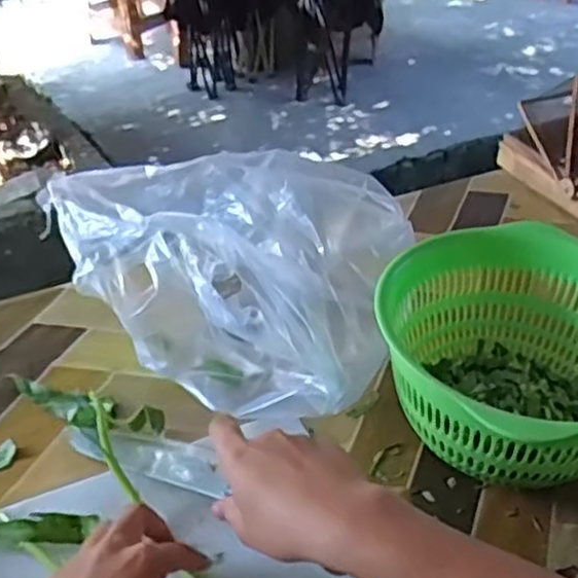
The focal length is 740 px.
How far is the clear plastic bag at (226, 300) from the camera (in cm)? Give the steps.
Edges: (62, 240), (414, 240)
Real size ~ 29.9 cm
Apparent size = 414 - 62 = 352 px
Distance from the camera = focal length * real size / apparent size = 740 * 29.9 / 352 = 62.9 cm
